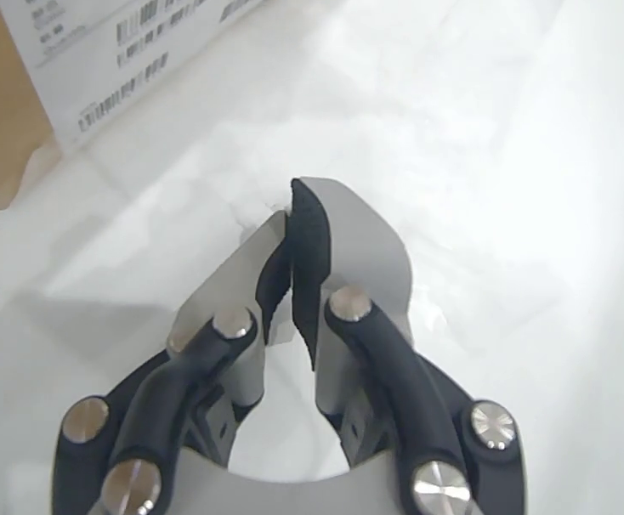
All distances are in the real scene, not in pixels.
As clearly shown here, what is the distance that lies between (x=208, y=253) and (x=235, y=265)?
4.3 centimetres

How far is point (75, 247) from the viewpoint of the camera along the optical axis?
12.6cm

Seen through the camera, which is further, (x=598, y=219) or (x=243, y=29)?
(x=598, y=219)

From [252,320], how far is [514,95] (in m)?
0.19

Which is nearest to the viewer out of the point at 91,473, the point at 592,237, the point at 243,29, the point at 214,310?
the point at 91,473

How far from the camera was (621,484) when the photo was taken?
218 mm

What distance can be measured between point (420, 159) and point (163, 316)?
12.4cm

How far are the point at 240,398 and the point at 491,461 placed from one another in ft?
0.16

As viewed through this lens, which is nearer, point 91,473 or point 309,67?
point 91,473

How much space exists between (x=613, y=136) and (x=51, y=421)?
31.1 centimetres

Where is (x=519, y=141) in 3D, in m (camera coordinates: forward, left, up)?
(0.204, -0.104, 0.059)

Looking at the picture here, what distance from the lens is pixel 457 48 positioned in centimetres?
19.2

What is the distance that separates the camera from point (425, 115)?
182 mm

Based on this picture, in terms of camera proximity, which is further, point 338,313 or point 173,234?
point 173,234

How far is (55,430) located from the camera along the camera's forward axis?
0.399ft

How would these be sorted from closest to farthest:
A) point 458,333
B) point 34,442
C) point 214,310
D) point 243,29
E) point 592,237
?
point 214,310
point 34,442
point 243,29
point 458,333
point 592,237

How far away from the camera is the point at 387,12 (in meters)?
0.18

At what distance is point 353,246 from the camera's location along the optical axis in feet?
0.33

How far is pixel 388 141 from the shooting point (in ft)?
0.57

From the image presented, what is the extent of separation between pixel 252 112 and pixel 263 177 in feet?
0.09

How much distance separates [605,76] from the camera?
24.3cm

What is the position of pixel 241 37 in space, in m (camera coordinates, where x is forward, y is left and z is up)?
(0.151, 0.029, 0.086)

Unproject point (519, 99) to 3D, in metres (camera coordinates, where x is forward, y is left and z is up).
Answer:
(0.207, -0.107, 0.082)
